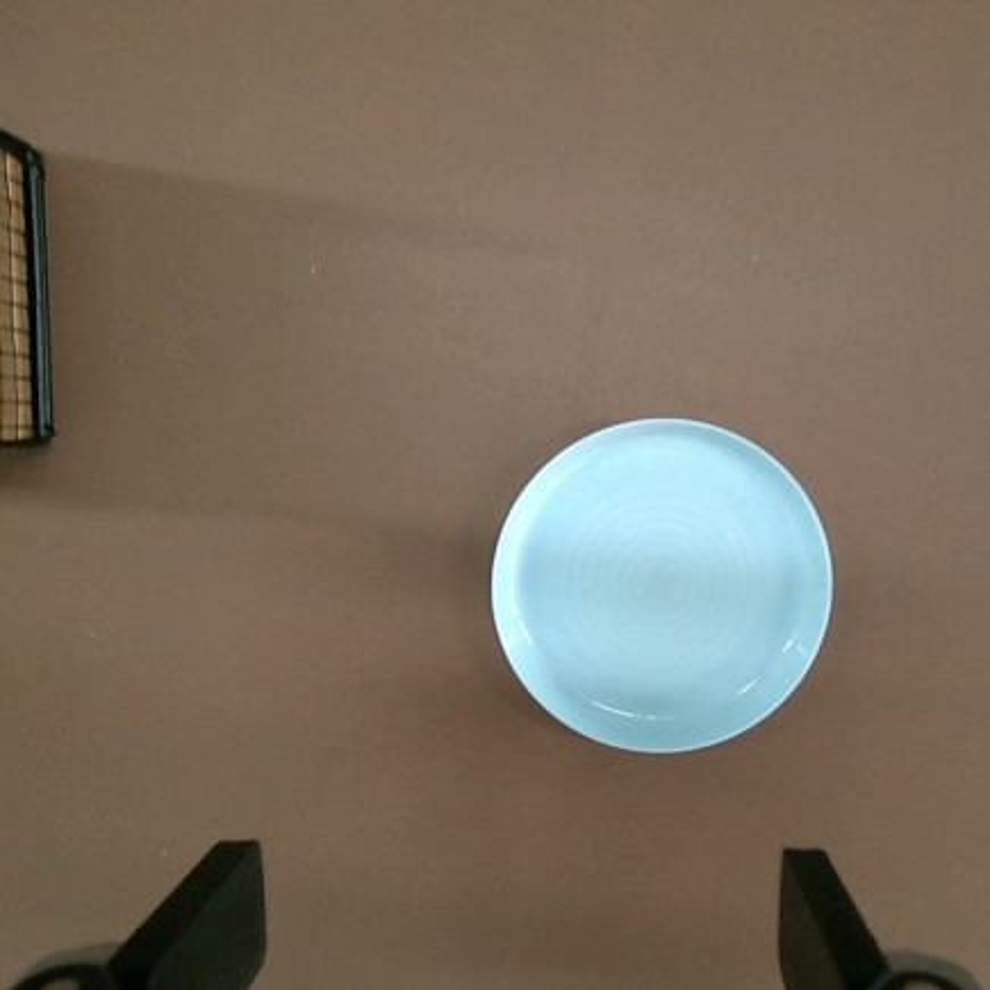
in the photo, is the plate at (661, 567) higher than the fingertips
Yes.
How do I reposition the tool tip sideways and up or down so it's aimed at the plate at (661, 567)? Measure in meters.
0.054 m right; 0.011 m up.
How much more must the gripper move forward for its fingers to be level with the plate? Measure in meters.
Approximately 0.331 m.
